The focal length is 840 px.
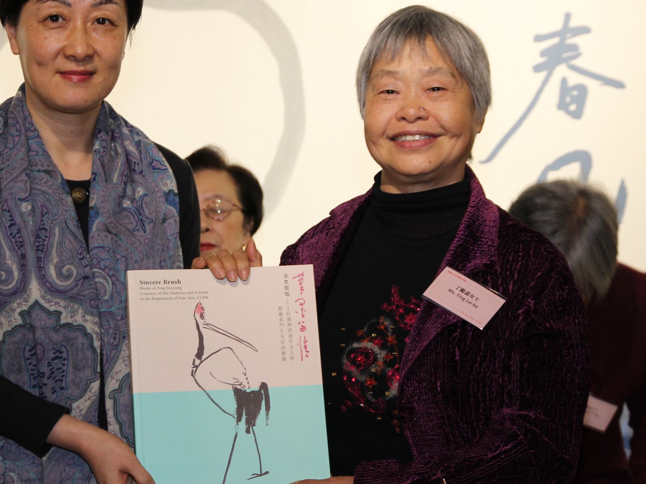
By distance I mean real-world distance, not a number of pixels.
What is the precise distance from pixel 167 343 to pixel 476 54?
737mm

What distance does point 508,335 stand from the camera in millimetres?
1388

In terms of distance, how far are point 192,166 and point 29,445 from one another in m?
2.14

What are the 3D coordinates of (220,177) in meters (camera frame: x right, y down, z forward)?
(-0.40, -0.25, 3.24)

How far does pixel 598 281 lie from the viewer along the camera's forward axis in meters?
2.73

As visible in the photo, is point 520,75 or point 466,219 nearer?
point 466,219

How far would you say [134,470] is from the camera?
4.35 ft

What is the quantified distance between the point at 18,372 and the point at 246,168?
7.06 ft

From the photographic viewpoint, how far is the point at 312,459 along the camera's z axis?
56.2 inches

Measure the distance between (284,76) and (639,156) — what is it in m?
1.51

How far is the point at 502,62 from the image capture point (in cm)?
358

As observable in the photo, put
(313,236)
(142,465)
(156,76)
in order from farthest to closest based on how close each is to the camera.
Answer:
(156,76) → (313,236) → (142,465)

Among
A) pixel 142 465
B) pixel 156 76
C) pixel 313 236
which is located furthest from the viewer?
pixel 156 76

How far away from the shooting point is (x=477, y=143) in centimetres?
356

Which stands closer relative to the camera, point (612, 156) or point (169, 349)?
point (169, 349)

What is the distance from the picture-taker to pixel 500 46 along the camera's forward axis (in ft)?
11.7

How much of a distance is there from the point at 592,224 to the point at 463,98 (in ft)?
4.49

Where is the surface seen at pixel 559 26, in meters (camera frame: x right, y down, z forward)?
(0.97, -0.90, 3.58)

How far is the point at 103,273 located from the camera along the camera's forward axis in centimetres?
146

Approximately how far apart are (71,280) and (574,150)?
2667 mm

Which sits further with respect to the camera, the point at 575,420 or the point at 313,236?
the point at 313,236

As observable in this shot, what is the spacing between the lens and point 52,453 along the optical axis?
1.42m

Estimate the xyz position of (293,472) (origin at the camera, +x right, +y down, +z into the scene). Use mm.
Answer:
(-51, 385, 1411)
